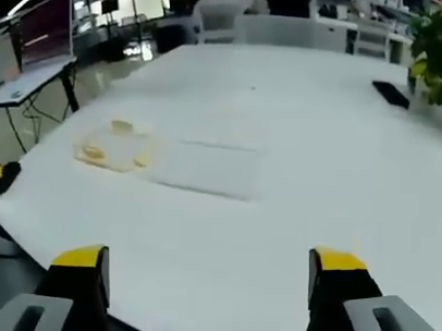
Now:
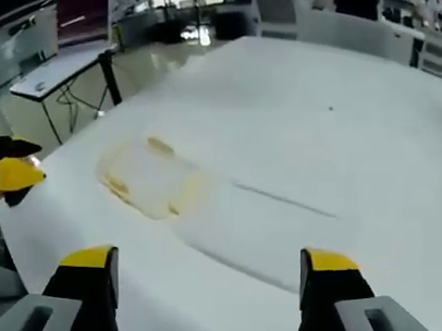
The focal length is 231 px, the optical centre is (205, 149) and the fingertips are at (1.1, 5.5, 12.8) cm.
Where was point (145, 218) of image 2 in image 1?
[116, 173]
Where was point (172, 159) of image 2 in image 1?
[132, 134]
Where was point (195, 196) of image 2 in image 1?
[154, 152]
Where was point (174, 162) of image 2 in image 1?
[134, 136]
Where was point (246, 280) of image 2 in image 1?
[202, 196]
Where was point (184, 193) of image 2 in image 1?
[147, 152]
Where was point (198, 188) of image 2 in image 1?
[156, 148]
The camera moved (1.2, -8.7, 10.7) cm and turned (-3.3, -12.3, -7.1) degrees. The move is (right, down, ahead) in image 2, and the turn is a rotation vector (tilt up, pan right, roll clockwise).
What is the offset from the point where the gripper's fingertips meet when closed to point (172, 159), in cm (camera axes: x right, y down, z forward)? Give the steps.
In image 1: (132, 134)
Lens distortion: small
With the camera's turn undone = (132, 134) rotated by (3.3, 12.3, 7.1) degrees = (187, 116)
Parallax in y = 116 - 159 = -43 px
Pixels from centre = 116 - 149 = -33 px
Depth = (focal length * move down - pixels from centre * move ahead) / parallax = (231 * (-8.7) - (-33) * 10.7) / (-43) = (-2009.7 - (-353.1)) / (-43) = -1656.6 / (-43) = 38.5 cm
Right of the camera = (x - centre x) * depth / focal length = (172 - 205) * 38.5 / 231 = -5.5 cm
Down from the camera = (y - centre y) * depth / focal length = (159 - 149) * 38.5 / 231 = 1.7 cm
From the fingertips = (right, down, depth) - fingertips = (-5.5, 1.7, 38.5) - (1.1, 5.5, 12.8) = (-6.6, -3.8, 25.7) cm
Between the fingers? no
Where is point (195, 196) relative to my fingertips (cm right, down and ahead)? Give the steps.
In image 1: (154, 152)
Lens distortion: small
With the camera's turn undone = (154, 152) rotated by (3.3, 12.3, 7.1) degrees = (205, 136)
Parallax in y = 136 - 196 = -60 px
Pixels from centre = 136 - 149 = -13 px
Depth = (focal length * move down - pixels from centre * move ahead) / parallax = (231 * (-8.7) - (-13) * 10.7) / (-60) = (-2009.7 - (-139.1)) / (-60) = -1870.6 / (-60) = 31.2 cm
Right of the camera = (x - centre x) * depth / focal length = (195 - 205) * 31.2 / 231 = -1.4 cm
Down from the camera = (y - centre y) * depth / focal length = (196 - 149) * 31.2 / 231 = 6.3 cm
From the fingertips = (right, down, depth) - fingertips = (-1.4, 6.3, 31.2) - (1.1, 5.5, 12.8) = (-2.5, 0.8, 18.4) cm
Between the fingers? no
